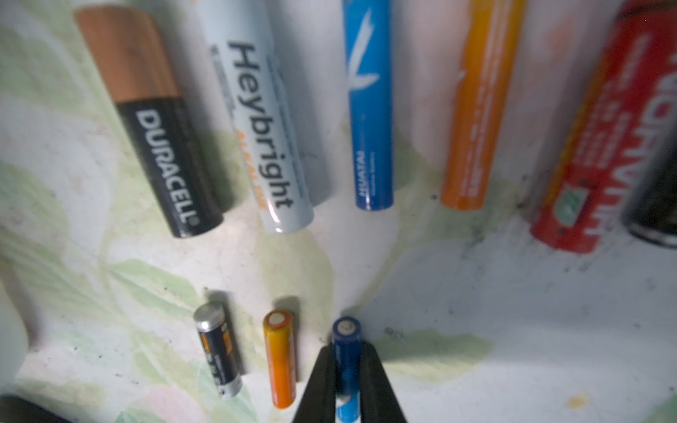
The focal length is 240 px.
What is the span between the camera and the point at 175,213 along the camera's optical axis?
0.062m

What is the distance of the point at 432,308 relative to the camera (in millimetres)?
84

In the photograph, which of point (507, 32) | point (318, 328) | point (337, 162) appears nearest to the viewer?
point (507, 32)

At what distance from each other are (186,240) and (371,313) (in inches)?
2.72

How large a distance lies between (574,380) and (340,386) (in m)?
0.091

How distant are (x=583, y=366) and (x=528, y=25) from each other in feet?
0.362

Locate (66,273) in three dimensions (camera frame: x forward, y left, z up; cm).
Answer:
(9.2, 10.7, -2.0)

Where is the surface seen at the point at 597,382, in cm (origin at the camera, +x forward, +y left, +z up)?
(9.1, -9.9, -5.9)

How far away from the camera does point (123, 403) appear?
0.128 metres

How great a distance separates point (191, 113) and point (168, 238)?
0.042 meters

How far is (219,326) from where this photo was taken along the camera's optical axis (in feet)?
0.286

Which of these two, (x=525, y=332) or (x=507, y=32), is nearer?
(x=507, y=32)

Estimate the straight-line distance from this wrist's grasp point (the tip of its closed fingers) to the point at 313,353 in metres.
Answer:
0.012

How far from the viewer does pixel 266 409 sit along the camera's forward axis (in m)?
0.118

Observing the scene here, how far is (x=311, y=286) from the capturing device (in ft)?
0.276

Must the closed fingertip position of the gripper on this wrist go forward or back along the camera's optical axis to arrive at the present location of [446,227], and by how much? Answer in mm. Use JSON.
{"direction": "back", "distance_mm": 24}

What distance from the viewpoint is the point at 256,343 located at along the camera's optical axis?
9.9 cm

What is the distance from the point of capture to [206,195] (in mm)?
65

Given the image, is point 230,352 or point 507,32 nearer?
point 507,32

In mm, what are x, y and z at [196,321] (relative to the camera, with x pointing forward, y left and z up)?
(85, 51, -35)

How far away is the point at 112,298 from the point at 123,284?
0.010 m

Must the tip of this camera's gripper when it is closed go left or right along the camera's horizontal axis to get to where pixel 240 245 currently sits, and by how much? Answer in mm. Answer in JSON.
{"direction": "left", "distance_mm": 34}

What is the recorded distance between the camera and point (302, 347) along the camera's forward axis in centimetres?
9.8

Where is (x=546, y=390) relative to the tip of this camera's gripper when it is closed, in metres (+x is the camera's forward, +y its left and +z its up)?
(0.000, -0.082, -0.014)

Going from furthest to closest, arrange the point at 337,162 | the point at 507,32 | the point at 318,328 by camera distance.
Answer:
the point at 318,328
the point at 337,162
the point at 507,32

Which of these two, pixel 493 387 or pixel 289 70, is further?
pixel 493 387

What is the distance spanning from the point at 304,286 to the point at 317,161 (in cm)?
4.2
